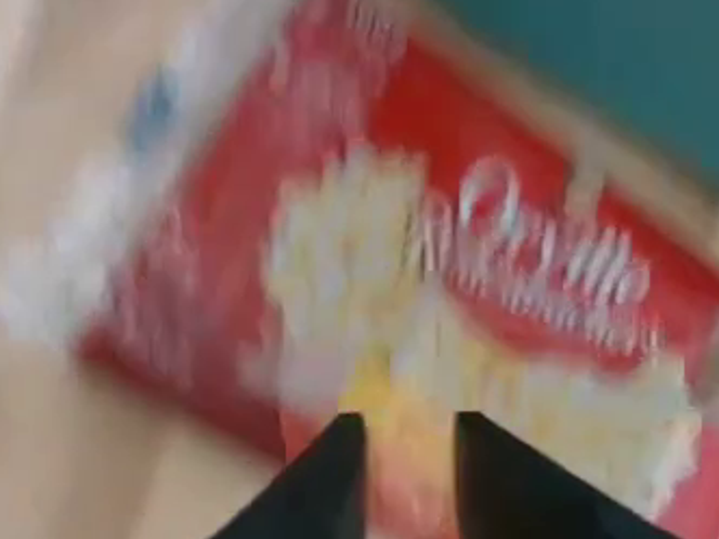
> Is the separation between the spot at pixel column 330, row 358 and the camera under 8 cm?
no
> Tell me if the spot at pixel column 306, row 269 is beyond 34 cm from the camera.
no
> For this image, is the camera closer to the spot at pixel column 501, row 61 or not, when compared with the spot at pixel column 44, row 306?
no
